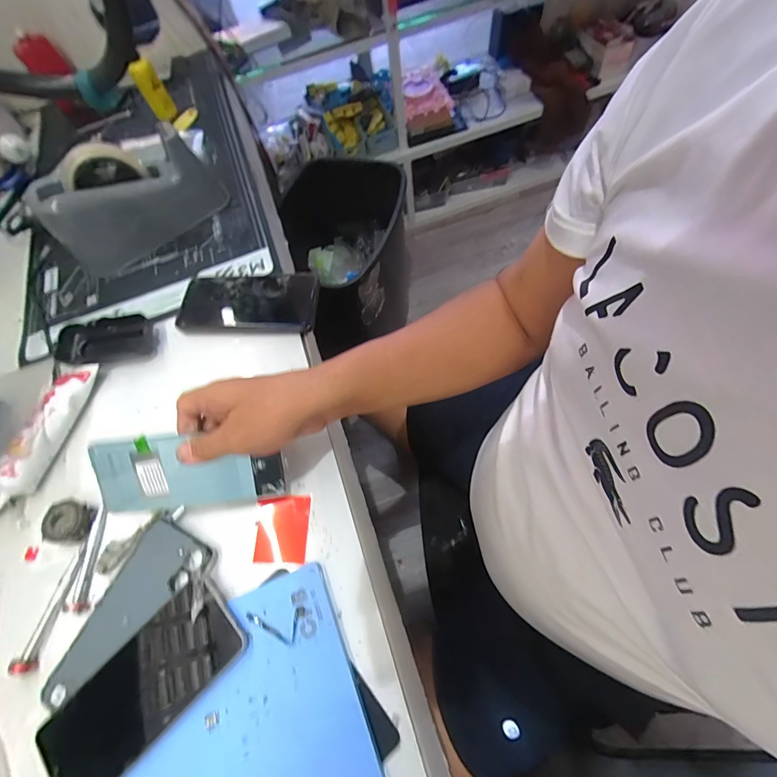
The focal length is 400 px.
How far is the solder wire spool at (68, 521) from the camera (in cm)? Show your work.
Edges: (42, 521), (94, 521)
True span across the line of sight ≈ 5.0 cm
Apparent span = 94 - 42 = 52 px
Distance from the camera = focal length · true span / apparent span = 400 · 5.0 / 52 = 38.5 cm
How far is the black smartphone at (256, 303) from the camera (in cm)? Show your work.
Edges: (182, 302), (317, 303)
True span across the line of sight ≈ 16.4 cm
Apparent span = √((317 - 182)² + (303 - 302)²) = 135 px
Distance from the camera = focal length · true span / apparent span = 400 · 16.4 / 135 = 48.6 cm
